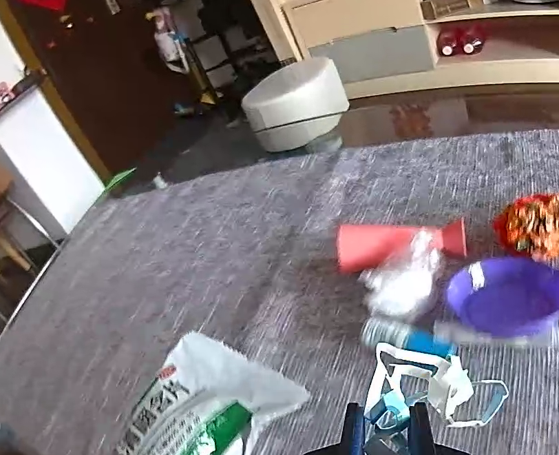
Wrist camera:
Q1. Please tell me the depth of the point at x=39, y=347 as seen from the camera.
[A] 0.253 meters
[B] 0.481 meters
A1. B

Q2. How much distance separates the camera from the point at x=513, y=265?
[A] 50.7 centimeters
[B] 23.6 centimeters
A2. B

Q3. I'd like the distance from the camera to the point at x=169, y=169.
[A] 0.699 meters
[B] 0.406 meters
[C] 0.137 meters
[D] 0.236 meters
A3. A

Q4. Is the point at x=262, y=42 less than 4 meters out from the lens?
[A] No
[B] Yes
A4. B

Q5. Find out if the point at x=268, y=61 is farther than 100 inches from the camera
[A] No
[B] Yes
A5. A

